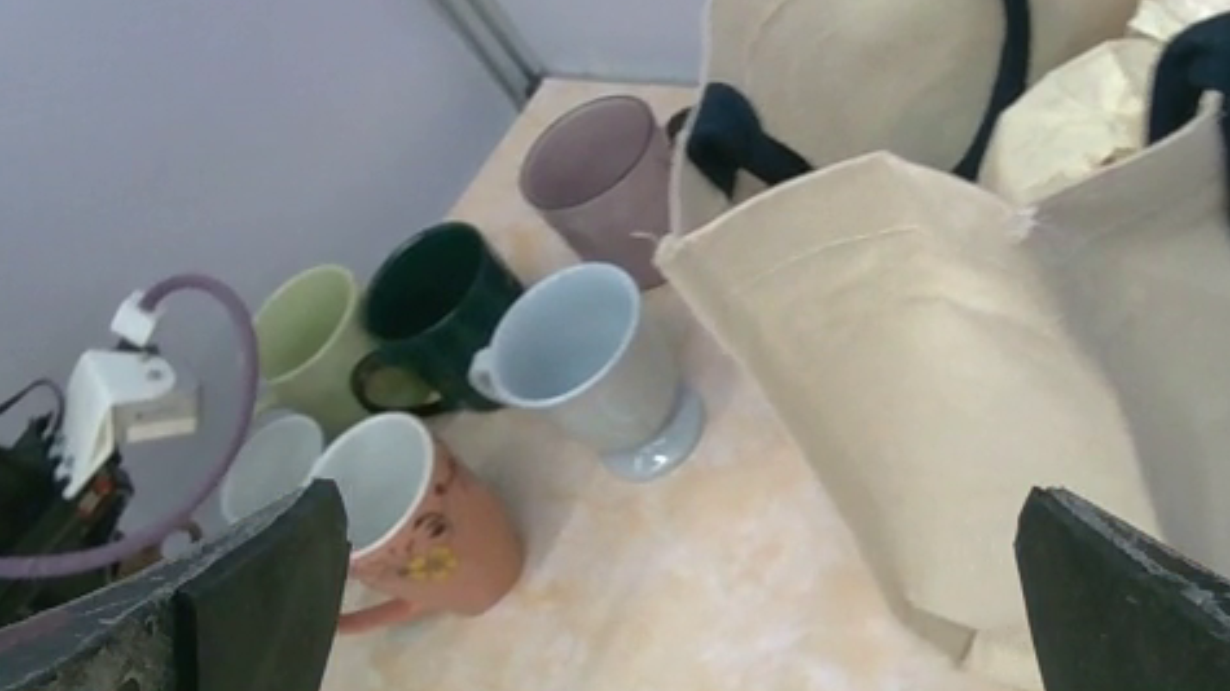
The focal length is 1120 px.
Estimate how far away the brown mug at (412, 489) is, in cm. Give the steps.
Physical span ≈ 10.3 cm
Edge pixels: (400, 411), (433, 610)
Span in pixels = √((433 − 400)² + (610 − 411)²) = 202 px
Distance = focal length × physical span / span in pixels = 1120 × 10.3 / 202 = 57.1 cm
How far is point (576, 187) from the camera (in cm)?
68.7
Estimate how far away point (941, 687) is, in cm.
47.5
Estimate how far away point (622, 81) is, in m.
0.86
